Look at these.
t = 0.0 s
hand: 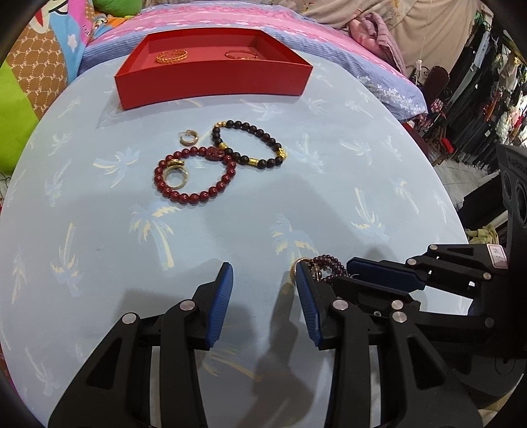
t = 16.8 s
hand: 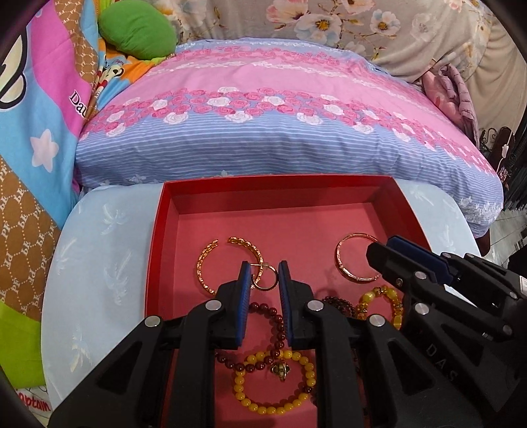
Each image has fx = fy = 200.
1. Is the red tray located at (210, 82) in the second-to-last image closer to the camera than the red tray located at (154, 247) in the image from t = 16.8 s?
No.
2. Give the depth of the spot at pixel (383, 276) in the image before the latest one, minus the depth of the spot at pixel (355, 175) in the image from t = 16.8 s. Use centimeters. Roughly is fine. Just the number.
-7
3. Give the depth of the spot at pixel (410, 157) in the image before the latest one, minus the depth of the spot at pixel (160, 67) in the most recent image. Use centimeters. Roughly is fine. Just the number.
-17
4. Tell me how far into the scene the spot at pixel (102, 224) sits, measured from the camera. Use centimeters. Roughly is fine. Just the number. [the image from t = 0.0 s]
12
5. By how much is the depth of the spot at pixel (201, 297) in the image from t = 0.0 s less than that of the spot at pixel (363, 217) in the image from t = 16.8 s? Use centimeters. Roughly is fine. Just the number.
13
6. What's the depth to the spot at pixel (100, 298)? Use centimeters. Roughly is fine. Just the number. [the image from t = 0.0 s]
10
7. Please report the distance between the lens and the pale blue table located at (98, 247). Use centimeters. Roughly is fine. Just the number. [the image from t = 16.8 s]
17
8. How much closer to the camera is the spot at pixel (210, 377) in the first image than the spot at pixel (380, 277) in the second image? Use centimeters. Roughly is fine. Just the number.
8
